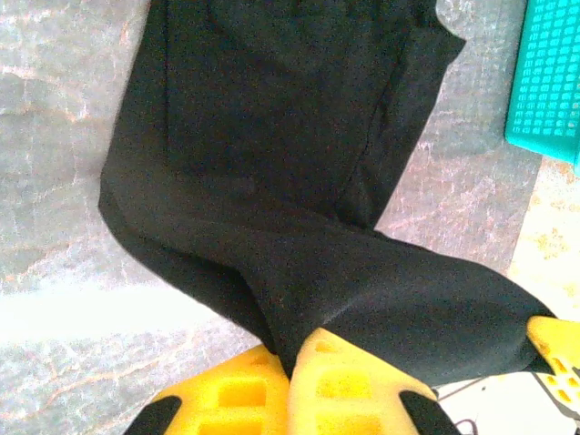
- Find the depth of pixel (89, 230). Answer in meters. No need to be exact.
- 0.23 m
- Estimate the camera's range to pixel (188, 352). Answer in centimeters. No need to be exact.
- 29 cm
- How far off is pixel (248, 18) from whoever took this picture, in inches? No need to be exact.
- 10 in
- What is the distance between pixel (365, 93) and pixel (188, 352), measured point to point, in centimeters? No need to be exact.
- 27 cm
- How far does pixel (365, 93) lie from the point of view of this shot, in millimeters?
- 326 mm
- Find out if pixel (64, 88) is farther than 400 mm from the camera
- nope
